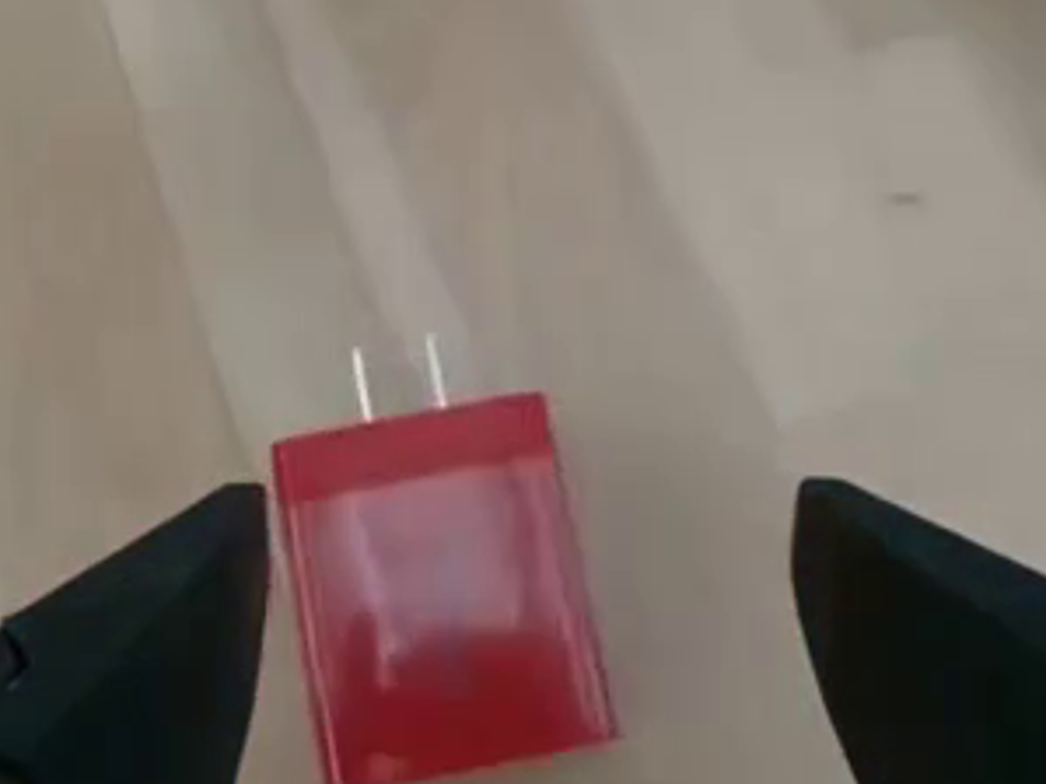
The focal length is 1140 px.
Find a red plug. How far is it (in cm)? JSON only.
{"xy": [439, 589], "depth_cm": 17.7}
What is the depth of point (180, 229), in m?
0.227
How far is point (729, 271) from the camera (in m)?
0.221
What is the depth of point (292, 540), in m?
0.179
